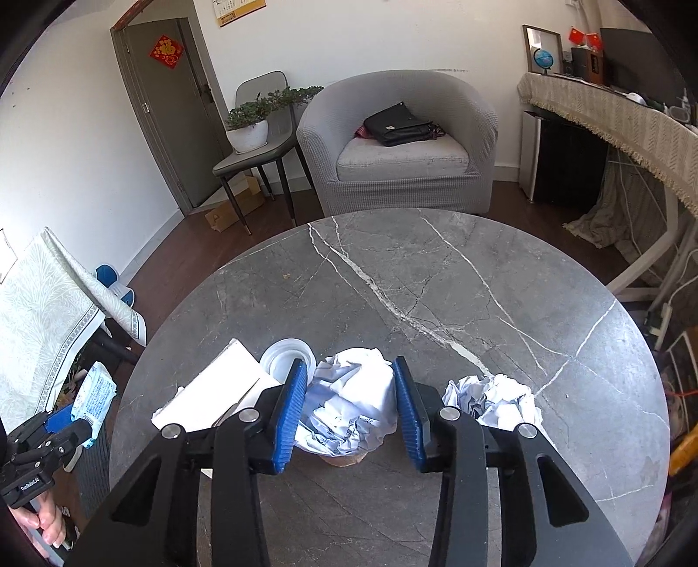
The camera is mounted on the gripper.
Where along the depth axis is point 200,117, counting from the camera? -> I'd estimate 184.7 cm.
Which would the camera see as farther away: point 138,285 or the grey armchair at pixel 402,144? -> Point 138,285 is the farther one.
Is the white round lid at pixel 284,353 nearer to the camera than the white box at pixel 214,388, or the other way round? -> Pretty sure it's the white box.
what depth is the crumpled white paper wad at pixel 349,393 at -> It's about 10.1 cm away.
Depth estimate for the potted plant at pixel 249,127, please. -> Approximately 103.7 cm.
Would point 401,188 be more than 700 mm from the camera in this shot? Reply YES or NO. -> YES
